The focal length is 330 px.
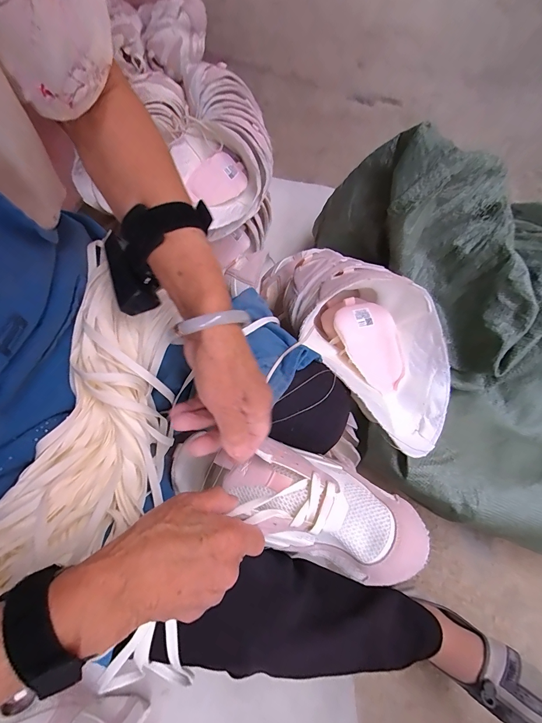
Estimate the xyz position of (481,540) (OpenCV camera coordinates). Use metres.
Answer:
(0.407, 0.347, 0.640)

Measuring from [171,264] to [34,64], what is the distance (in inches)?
5.01

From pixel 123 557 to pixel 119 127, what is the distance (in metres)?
0.302

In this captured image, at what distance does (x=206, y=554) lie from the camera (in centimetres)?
22.6

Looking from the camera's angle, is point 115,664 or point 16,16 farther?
point 115,664

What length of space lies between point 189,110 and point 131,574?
2.807 feet

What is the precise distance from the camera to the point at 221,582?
0.231 meters

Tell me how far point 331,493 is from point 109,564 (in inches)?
7.20

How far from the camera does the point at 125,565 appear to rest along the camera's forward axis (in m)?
0.201

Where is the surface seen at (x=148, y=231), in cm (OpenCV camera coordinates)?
(-9.6, -10.2, 25.9)

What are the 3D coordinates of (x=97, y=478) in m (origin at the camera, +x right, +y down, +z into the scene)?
(-0.149, 0.101, 0.284)

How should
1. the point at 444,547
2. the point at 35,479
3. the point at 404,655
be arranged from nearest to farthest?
the point at 35,479, the point at 404,655, the point at 444,547

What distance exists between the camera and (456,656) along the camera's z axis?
469 mm

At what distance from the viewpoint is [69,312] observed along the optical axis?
310mm

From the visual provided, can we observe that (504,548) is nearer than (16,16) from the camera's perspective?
No

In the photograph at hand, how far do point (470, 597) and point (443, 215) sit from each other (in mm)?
677

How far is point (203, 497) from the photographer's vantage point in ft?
0.855

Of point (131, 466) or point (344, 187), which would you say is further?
point (344, 187)

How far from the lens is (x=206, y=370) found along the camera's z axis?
240mm

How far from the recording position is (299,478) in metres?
0.306

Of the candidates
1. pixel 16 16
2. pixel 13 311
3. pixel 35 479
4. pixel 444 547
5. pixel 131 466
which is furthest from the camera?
pixel 444 547

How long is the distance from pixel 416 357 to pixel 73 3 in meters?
0.428

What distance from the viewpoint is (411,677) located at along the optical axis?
54.3 cm
